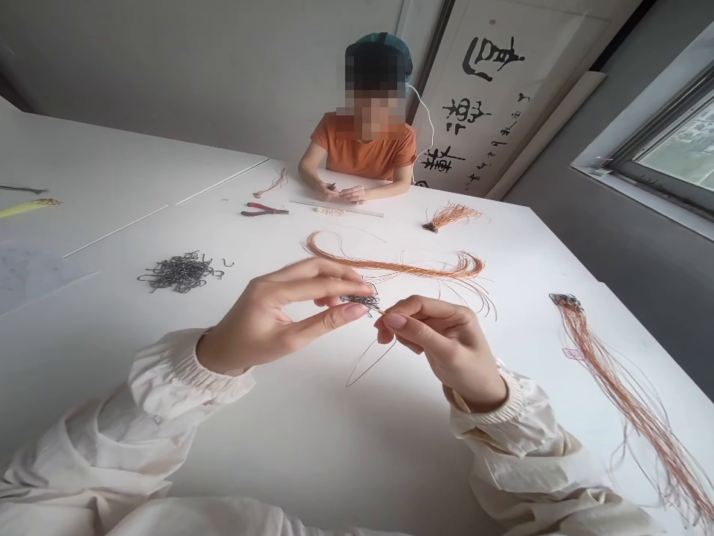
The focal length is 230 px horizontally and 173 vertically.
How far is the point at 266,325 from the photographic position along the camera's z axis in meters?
0.158

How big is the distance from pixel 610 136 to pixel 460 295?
4.378 ft

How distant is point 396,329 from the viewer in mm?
184

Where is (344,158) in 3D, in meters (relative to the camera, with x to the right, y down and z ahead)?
(-0.047, -0.566, 0.921)

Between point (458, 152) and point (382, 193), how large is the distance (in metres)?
1.206

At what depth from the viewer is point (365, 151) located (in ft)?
2.886

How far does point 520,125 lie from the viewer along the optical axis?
1.344 m

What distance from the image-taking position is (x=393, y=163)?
898 mm

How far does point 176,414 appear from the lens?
0.162m

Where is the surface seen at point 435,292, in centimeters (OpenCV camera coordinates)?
(17.4, 7.1, 51.4)

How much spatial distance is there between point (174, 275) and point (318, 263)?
1.303 ft

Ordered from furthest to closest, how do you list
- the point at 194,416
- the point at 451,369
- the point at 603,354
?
the point at 603,354 → the point at 194,416 → the point at 451,369

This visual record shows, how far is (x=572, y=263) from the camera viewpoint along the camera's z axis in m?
0.721

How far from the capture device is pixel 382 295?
0.475 meters

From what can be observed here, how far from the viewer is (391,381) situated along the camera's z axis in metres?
0.331

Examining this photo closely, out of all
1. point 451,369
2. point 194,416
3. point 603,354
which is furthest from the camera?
point 603,354

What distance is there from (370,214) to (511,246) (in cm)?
46.8

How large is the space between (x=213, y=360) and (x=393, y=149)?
97.6 centimetres

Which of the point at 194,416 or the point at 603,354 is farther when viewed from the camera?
the point at 603,354

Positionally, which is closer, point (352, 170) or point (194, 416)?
point (194, 416)

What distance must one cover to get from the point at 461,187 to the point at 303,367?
1996 millimetres

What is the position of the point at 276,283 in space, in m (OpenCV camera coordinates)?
(-0.055, 0.015, 0.163)
